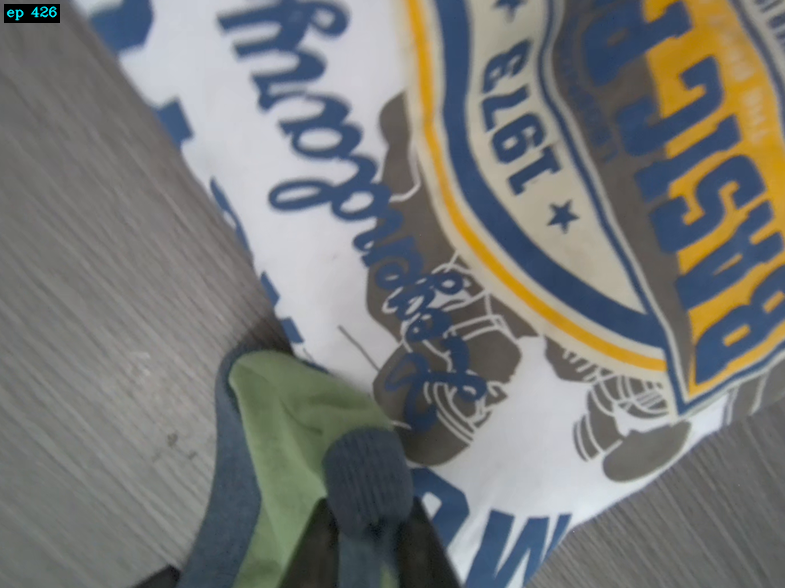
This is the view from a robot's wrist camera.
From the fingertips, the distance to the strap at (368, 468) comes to 0.024 meters.
